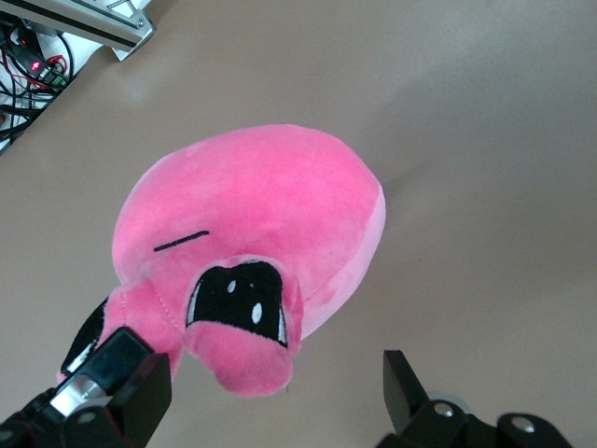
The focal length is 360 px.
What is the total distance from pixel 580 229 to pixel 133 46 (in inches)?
29.12

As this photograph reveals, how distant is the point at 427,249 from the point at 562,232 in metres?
0.187

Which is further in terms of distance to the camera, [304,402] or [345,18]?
[304,402]

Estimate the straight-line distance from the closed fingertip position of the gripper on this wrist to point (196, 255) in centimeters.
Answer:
10.1

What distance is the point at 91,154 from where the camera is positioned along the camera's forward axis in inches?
26.31

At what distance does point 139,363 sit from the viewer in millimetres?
224

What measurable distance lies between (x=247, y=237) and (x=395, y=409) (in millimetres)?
139

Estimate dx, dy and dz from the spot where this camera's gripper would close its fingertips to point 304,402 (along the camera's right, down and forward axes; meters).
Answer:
(0.018, 0.282, 0.529)

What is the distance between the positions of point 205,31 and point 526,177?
530mm

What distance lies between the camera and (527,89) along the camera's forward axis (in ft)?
1.580

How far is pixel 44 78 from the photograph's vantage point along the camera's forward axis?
62.3cm

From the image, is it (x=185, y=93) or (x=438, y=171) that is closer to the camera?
(x=438, y=171)

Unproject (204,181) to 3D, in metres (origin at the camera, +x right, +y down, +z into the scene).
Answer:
(-0.064, -0.029, 0.240)

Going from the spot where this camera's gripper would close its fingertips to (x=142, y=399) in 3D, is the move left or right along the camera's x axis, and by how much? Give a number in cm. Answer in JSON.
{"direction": "left", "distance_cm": 4.4}

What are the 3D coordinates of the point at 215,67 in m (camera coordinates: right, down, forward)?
(-0.137, -0.252, 0.574)

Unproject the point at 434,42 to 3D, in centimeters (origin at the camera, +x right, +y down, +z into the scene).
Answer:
(18.4, -25.2, 49.4)

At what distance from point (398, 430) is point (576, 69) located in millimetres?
541

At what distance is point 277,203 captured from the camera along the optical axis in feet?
0.777

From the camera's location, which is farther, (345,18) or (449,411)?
(345,18)

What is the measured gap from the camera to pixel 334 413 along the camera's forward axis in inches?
26.87

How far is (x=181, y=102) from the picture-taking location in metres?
0.601

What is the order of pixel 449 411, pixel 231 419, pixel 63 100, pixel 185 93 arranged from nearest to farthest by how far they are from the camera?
pixel 449 411 < pixel 185 93 < pixel 63 100 < pixel 231 419

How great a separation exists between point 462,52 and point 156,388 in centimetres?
53.8

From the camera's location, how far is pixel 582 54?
1.507 ft

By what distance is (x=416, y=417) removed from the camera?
0.104 metres

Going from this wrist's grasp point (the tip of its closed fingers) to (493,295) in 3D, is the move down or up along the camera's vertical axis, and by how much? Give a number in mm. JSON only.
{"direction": "down", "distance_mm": 49}

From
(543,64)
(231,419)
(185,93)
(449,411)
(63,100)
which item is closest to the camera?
(449,411)
